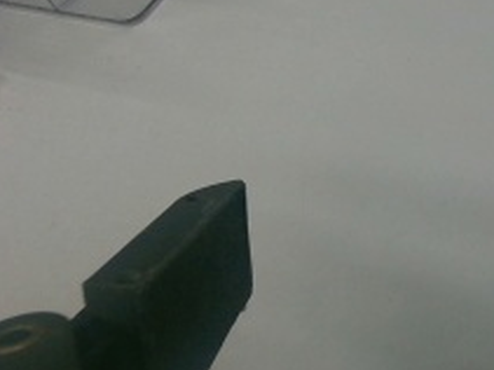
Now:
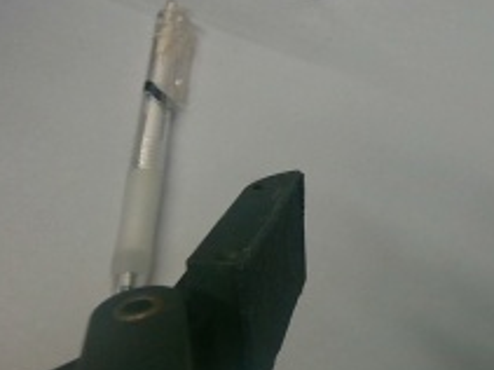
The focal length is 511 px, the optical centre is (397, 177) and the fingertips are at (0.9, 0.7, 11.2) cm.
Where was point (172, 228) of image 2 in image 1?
out of view
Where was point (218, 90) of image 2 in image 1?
[14, 136]
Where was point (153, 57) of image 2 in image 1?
out of view
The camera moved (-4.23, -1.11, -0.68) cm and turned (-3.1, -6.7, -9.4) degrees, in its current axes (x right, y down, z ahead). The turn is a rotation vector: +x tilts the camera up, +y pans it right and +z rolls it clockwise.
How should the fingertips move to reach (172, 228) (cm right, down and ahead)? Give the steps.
Same point in image 1: out of view, so can't triangulate
Depth by eye ≈ 17.6 cm
Right of the camera = (x - centre x) * depth / focal length = (172 - 397) * 17.6 / 511 = -7.7 cm
Down from the camera = (y - centre y) * depth / focal length = (228 - 177) * 17.6 / 511 = 1.8 cm
Offset = (right, down, depth) - fingertips = (-7.7, 1.8, 17.6) - (0.9, 0.7, 11.2) = (-8.6, 1.1, 6.4) cm
If I closed now, would that point be between the fingertips? no
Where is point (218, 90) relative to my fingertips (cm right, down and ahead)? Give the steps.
Same point in image 1: (14, 136)
Lens distortion: small
With the camera's turn undone = (14, 136) rotated by (3.1, 6.7, 9.4) degrees = (110, 59)
Disparity in x = 110 - 218 = -108 px
Pixels from centre = 110 - 397 = -287 px
Depth = (focal length * move right - pixels from centre * move ahead) / disparity = (511 * (-4.23) - (-287) * (-0.68)) / (-108) = (-2161.53 - 195.16) / (-108) = -2356.69 / (-108) = 21.8 cm
Right of the camera = (x - centre x) * depth / focal length = (218 - 397) * 21.8 / 511 = -7.6 cm
Down from the camera = (y - centre y) * depth / focal length = (90 - 177) * 21.8 / 511 = -3.7 cm
Offset = (right, down, depth) - fingertips = (-7.6, -3.7, 21.8) - (0.9, 0.7, 11.2) = (-8.5, -4.4, 10.6) cm
If I closed now, would that point be between the fingertips? no
